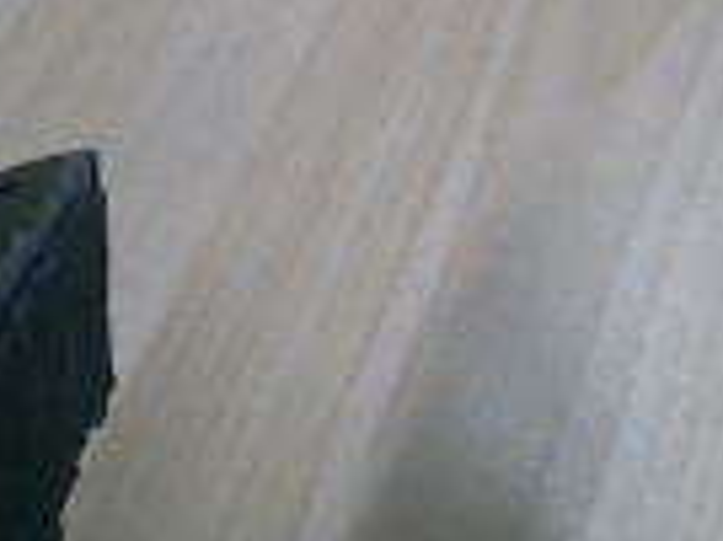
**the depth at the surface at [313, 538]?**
roughly 12.5 centimetres

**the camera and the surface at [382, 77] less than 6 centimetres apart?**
no

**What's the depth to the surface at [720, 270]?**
roughly 15.0 centimetres

